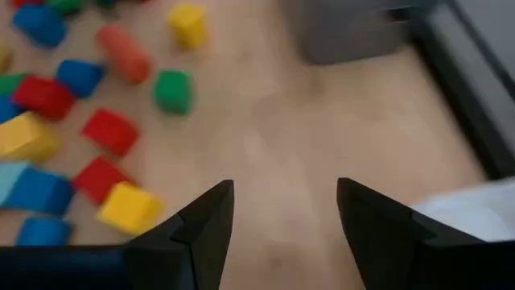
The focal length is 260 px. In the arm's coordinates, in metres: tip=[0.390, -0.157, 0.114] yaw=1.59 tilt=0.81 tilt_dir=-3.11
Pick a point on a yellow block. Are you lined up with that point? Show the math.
Yellow block: pixel (27, 138)
Where the gripper would land if it went straight down: (273, 230)
Error right in the picture: about -0.203 m
Error up in the picture: about 0.067 m
Picture right, in the arm's axes = (cos(yaw), sin(yaw)) = (cos(1.59), sin(1.59)) = (-0.019, 1.000)
Picture up, in the arm's axes = (-sin(yaw), cos(yaw)) = (-1.000, -0.019)
Move = error right * picture right + error up * picture up = -0.203 * (-0.019, 1.000) + 0.067 * (-1.000, -0.019) = (-0.063, -0.204) m
Target = tip + move = (0.390, -0.157) + (-0.063, -0.204) = (0.327, -0.361) m
Length of the move = sqrt((-0.063)^2 + (-0.204)^2) = 0.214 m
Lined up (within 0.02 m)? 0.214 >= 0.02, so no
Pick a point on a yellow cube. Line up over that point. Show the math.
Yellow cube: pixel (131, 209)
Where the gripper would land if it went straight down: (273, 230)
Error right in the picture: about -0.106 m
Error up in the picture: about 0.011 m
Picture right, in the arm's axes = (cos(yaw), sin(yaw)) = (cos(1.59), sin(1.59)) = (-0.019, 1.000)
Picture up, in the arm's axes = (-sin(yaw), cos(yaw)) = (-1.000, -0.019)
Move = error right * picture right + error up * picture up = -0.106 * (-0.019, 1.000) + 0.011 * (-1.000, -0.019) = (-0.009, -0.106) m
Target = tip + move = (0.390, -0.157) + (-0.009, -0.106) = (0.381, -0.263) m
Length of the move = sqrt((-0.009)^2 + (-0.106)^2) = 0.106 m
Lined up before the move (within 0.02 m)? 0.106 >= 0.02, so no
